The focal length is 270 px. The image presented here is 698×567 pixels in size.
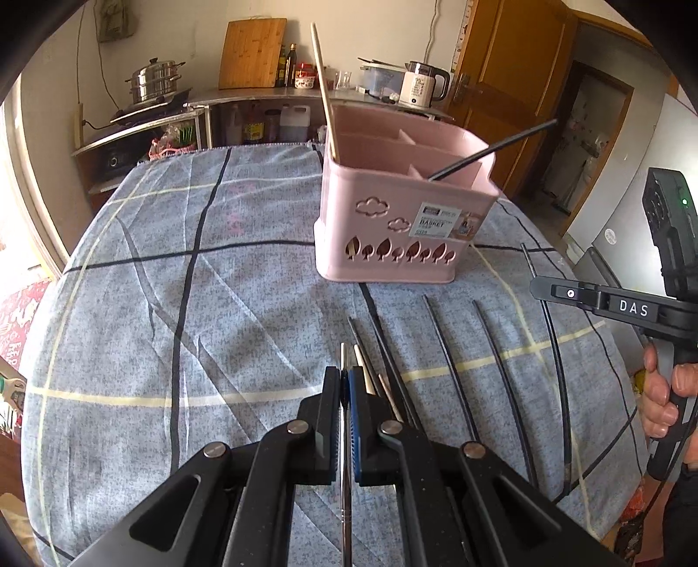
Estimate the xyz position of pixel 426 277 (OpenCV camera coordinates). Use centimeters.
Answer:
(8.1, -2.8, 26.2)

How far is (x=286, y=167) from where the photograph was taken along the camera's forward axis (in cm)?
37.3

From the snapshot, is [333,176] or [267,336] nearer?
[333,176]

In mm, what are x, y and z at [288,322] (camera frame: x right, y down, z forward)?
(-45, 14, 207)

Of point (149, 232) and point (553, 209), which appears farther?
point (553, 209)

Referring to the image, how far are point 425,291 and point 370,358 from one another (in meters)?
0.10

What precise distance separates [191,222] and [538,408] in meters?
0.42

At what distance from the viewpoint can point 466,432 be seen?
173mm

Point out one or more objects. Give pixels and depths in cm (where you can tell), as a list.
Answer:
- steel pot (154, 83)
- table (174, 305): 19.9 cm
- kitchen counter (244, 94): 82.1 cm
- pink utensil basket (405, 218): 20.2 cm
- thin metal chopstick (343, 362)
- wooden door (511, 87)

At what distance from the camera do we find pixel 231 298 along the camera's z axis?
21.4 centimetres

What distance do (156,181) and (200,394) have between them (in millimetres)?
376

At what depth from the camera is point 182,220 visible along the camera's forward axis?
0.27 m

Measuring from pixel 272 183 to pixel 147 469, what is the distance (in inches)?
14.05

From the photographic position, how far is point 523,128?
3.615ft

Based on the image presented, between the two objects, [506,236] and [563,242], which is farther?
[563,242]

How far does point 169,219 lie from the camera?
267 mm

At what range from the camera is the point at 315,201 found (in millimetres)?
319

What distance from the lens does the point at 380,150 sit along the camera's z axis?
0.19 m
